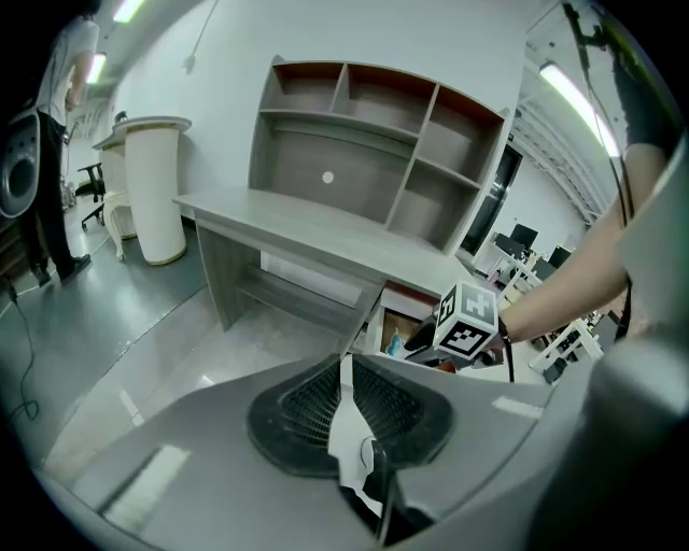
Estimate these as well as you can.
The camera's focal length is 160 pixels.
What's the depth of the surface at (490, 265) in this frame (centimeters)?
278.2
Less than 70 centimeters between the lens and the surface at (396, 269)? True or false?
true
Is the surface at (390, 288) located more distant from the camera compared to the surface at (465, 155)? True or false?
false
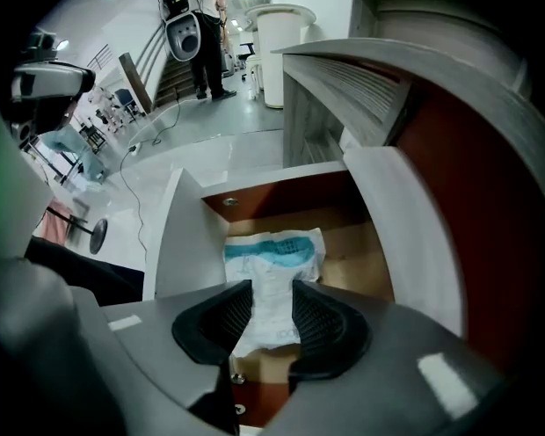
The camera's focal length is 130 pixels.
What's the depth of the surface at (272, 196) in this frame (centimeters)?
11.2
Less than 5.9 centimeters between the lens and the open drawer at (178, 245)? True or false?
false
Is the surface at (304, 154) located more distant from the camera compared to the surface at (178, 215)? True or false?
true
